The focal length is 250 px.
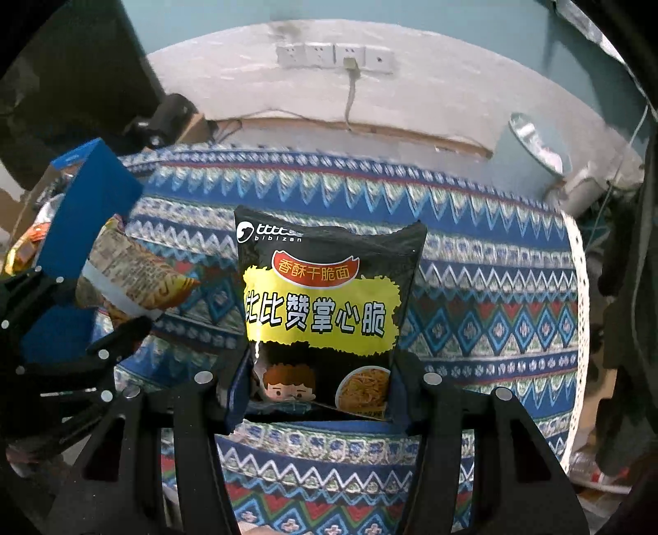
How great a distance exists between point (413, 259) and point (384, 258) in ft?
0.043

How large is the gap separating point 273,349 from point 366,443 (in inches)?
6.74

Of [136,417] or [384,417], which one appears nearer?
[136,417]

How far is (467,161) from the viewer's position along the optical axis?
73.7 centimetres

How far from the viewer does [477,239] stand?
0.241 meters

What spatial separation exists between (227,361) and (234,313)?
158 millimetres

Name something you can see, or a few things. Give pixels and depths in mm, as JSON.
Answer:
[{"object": "orange packet", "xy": [132, 276], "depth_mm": 127}, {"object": "black packet", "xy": [325, 296], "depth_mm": 90}]

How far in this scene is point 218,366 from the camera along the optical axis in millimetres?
81

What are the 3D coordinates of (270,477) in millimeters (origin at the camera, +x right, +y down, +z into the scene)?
(-42, 184, 163)

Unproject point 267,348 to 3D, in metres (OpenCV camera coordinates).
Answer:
(-0.018, 0.029, 0.087)

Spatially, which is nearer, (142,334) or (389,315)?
(389,315)

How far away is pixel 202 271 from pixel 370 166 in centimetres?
21.1

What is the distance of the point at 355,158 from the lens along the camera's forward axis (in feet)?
0.853

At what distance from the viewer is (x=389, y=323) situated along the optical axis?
0.290ft

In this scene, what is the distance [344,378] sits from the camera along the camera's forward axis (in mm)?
85

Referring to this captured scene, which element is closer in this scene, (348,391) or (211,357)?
(348,391)

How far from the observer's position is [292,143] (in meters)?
0.798

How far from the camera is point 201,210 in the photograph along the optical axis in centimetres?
26.6
